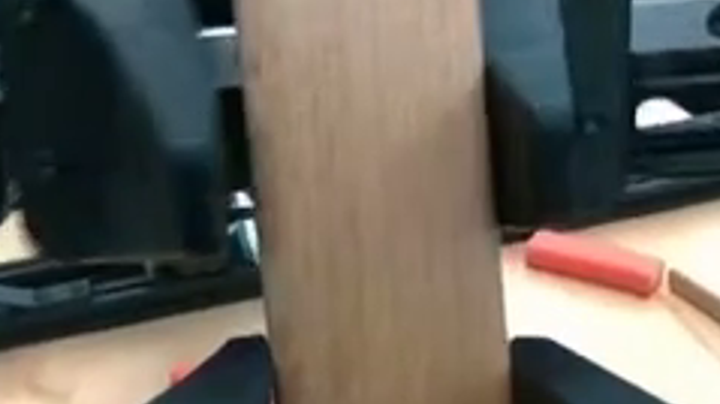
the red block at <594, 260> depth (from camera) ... 549 mm.
